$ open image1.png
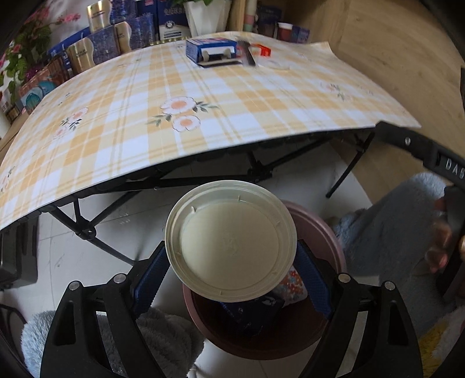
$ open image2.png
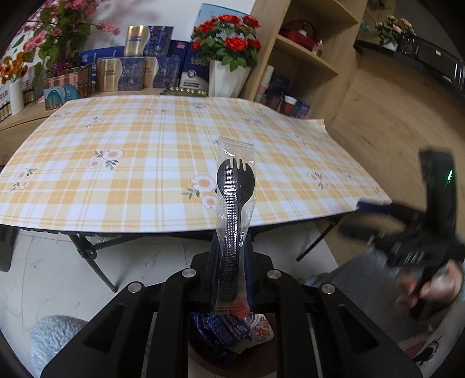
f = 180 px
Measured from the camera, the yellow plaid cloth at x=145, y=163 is 0.266 m away.
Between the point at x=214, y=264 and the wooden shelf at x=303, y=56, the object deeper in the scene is the wooden shelf at x=303, y=56.
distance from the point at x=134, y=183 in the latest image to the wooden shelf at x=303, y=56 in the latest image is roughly 0.929 m
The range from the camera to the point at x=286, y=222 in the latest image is 0.264 m.
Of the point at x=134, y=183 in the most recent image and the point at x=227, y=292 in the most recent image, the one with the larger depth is the point at x=134, y=183 in the most recent image.
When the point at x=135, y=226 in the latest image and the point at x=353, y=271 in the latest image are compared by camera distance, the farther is the point at x=353, y=271 in the latest image.
